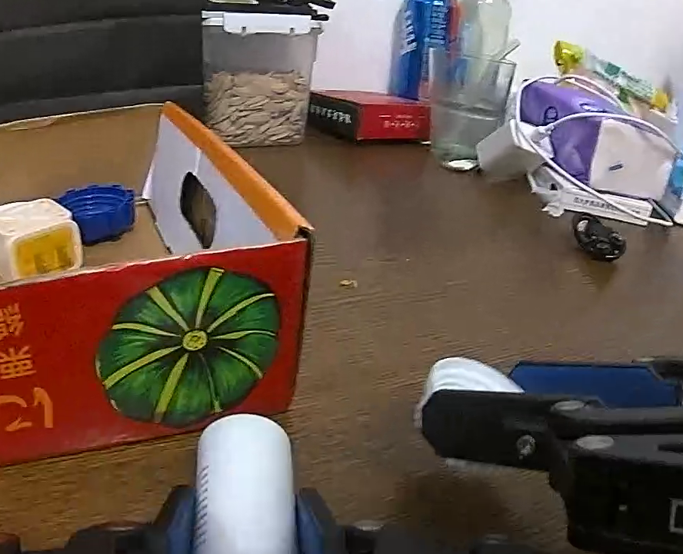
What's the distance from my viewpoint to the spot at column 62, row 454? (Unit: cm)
17 centimeters
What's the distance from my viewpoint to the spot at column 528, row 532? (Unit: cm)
17 centimeters
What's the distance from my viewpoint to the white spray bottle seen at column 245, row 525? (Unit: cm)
12 centimeters
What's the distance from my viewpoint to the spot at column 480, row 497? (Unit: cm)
18 centimeters
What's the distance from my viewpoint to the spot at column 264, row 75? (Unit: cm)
49 centimeters
